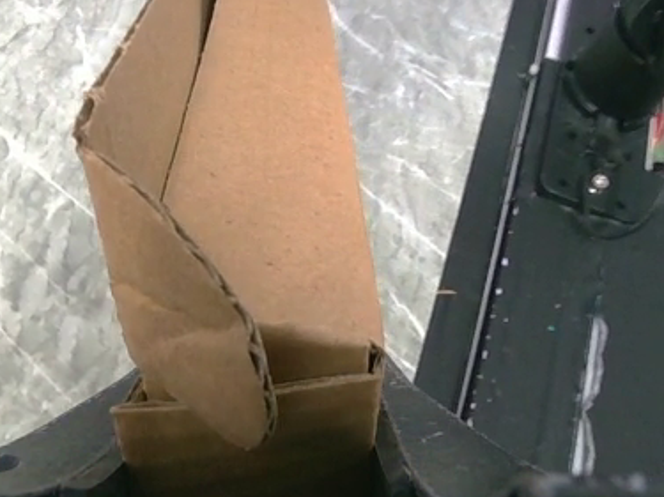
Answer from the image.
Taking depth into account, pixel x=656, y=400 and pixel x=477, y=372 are 108 mm apart.
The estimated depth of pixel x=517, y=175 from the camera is 455 mm.
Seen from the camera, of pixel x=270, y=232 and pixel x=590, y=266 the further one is pixel x=590, y=266.
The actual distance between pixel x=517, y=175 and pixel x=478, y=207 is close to 38 mm.
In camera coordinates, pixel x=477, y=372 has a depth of 391 mm.
